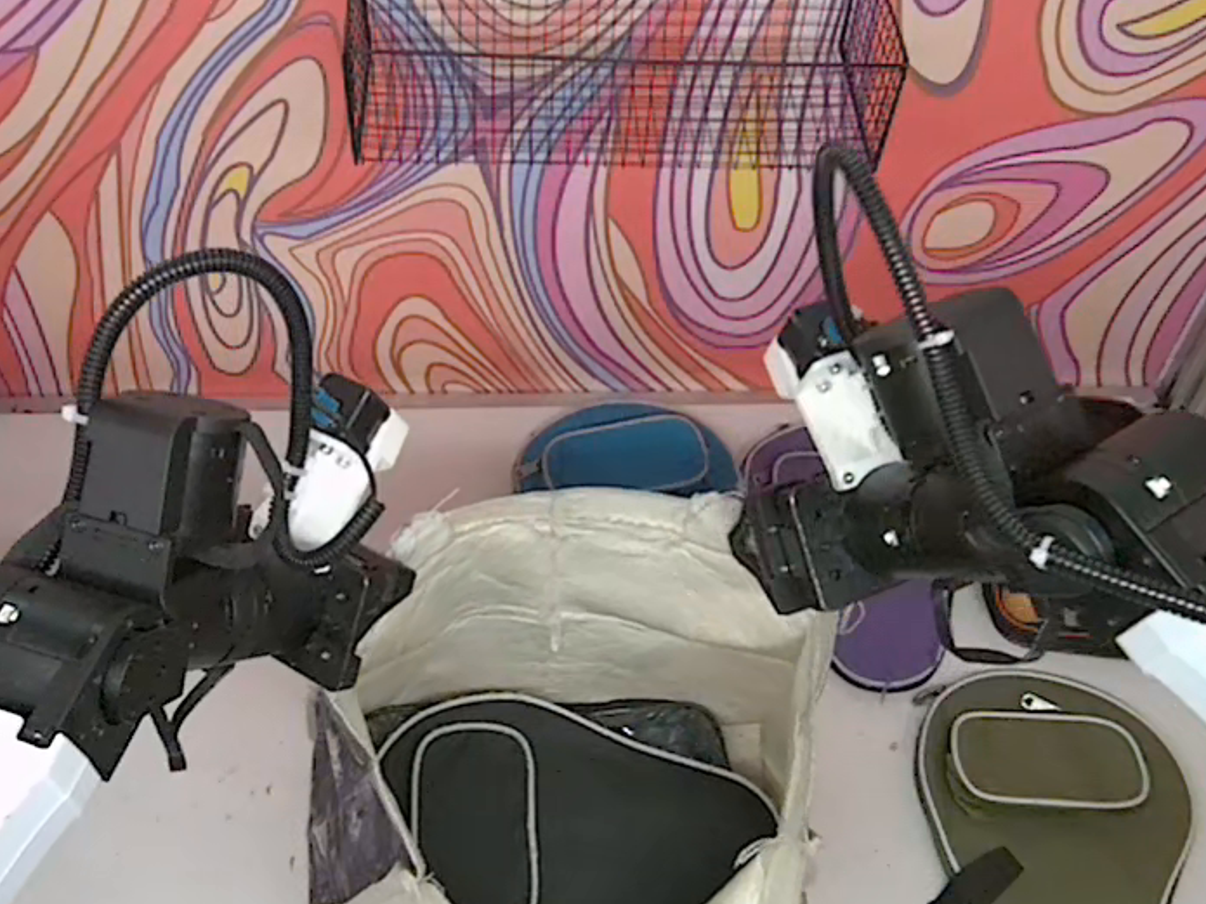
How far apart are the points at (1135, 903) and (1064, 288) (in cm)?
56.7
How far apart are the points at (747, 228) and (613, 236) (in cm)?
11.8
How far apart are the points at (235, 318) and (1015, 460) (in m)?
0.832
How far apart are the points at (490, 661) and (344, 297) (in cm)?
42.7
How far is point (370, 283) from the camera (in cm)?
116.0
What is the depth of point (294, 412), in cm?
59.5
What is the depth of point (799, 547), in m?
0.624
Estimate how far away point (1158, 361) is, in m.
1.244
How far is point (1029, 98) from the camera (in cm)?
103.1
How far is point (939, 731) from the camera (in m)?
0.975
